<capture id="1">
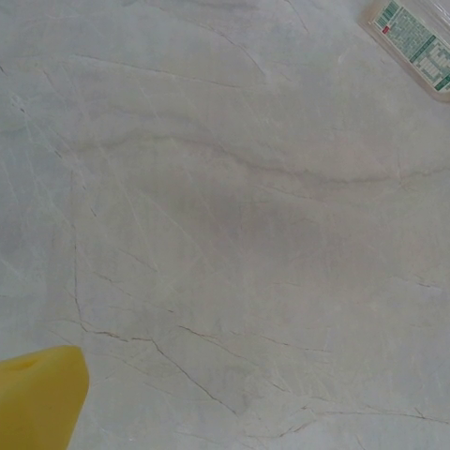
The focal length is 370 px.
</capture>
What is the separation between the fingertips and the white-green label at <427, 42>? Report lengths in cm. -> 24.8
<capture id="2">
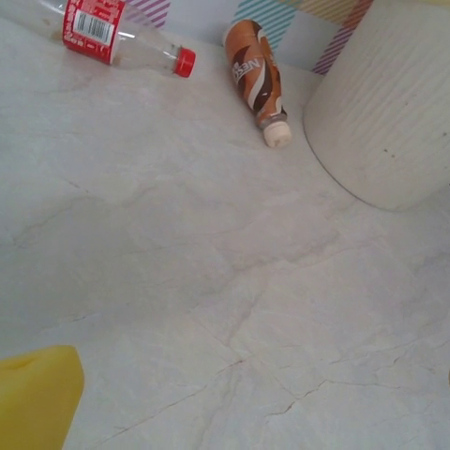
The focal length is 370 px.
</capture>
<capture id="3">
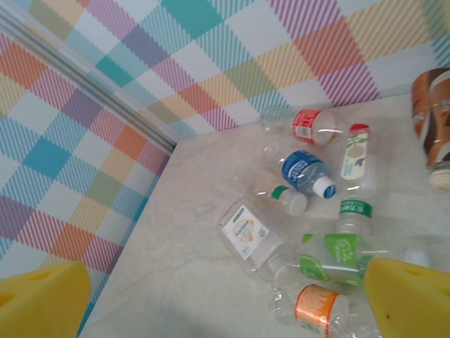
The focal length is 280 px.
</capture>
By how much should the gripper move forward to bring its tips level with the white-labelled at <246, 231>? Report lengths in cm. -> 30.1
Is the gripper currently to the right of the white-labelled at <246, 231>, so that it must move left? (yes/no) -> No.
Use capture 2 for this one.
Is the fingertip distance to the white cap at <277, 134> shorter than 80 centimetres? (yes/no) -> Yes.
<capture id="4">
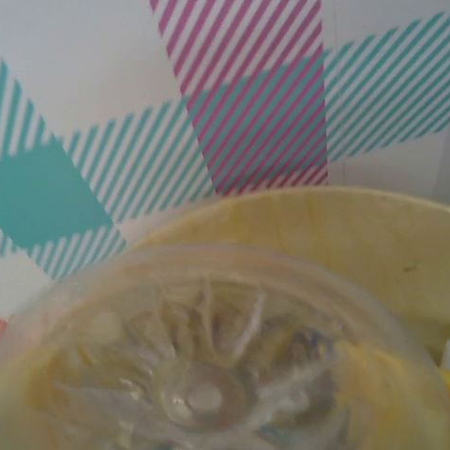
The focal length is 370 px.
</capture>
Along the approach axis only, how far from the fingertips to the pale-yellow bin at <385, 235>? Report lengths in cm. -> 11.4
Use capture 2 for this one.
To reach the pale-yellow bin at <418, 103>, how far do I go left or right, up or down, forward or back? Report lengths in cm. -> 15.8 to the right, then 2.1 up, then 32.1 forward
